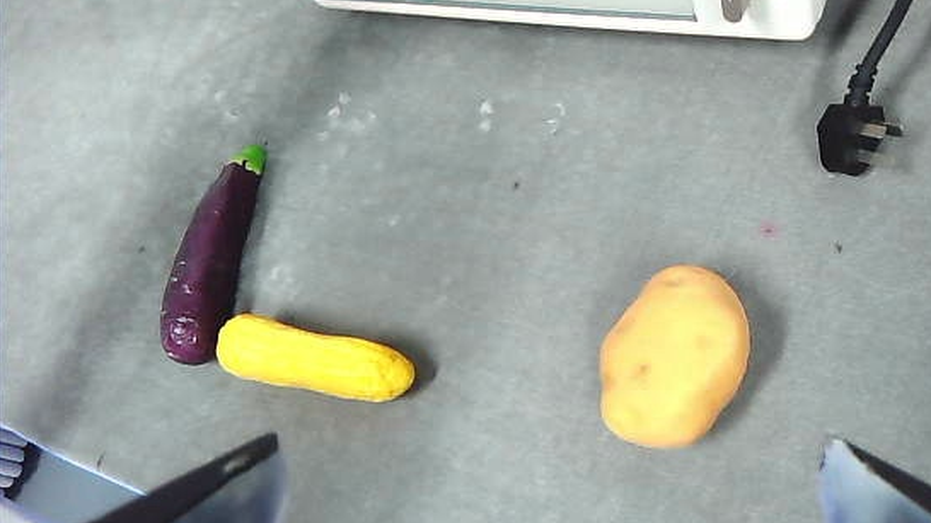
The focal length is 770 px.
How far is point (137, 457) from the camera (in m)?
0.505
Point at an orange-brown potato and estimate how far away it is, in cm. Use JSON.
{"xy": [677, 355], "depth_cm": 34.7}
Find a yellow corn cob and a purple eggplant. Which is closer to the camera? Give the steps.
Yellow corn cob: at (316, 358), depth ≈ 44.0 cm
Purple eggplant: at (208, 258), depth ≈ 50.8 cm
Comparison: 44.0 < 50.8
Closer to the camera: yellow corn cob
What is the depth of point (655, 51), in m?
0.486
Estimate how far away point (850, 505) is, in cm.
12.0
